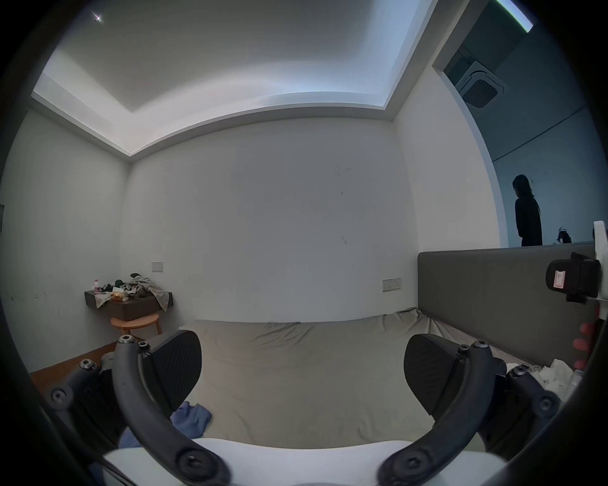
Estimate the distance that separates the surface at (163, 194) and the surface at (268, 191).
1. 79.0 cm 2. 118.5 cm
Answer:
2
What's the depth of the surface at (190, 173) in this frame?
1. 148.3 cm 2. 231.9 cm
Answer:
1
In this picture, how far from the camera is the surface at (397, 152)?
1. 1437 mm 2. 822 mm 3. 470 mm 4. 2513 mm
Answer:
1
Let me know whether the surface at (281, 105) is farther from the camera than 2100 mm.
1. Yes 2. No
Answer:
2
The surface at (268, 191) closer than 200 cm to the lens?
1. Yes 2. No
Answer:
1
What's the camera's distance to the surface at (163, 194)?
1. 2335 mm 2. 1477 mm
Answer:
2
